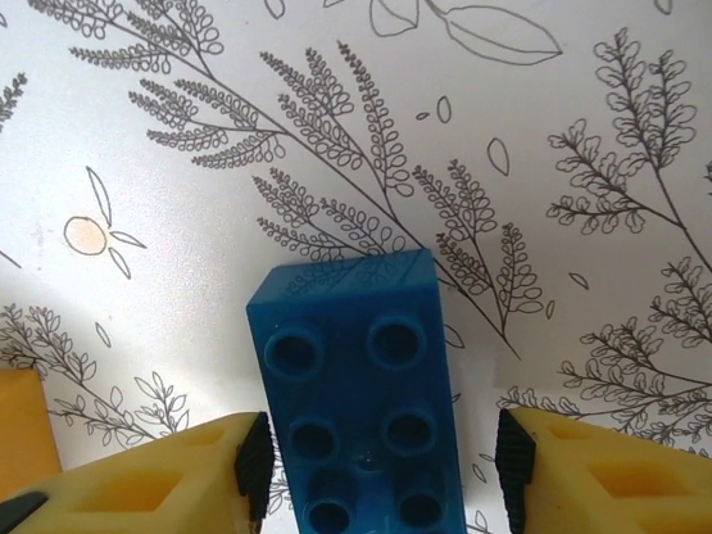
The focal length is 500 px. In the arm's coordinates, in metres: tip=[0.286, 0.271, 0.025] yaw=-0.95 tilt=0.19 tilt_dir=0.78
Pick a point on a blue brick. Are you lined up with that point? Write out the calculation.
Blue brick: at (352, 372)
Going straight down, the gripper lands at: (386, 434)
Offset right in the image ≈ -0.006 m
Offset up in the image ≈ 0.015 m
Image right, in the arm's axes = (cos(yaw), sin(yaw)) = (cos(-0.95), sin(-0.95)) = (0.582, -0.813)
Image up, in the arm's axes = (-sin(yaw), cos(yaw)) = (0.813, 0.582)
Move = offset right * image right + offset up * image up = -0.006 * (0.582, -0.813) + 0.015 * (0.813, 0.582) = (0.009, 0.014) m
New position = tip + move = (0.286, 0.271) + (0.009, 0.014) = (0.295, 0.285) m
Length of the move = sqrt(0.009^2 + 0.014^2) = 0.017 m
Lined up (within 0.02 m)? 0.017 < 0.02, so yes
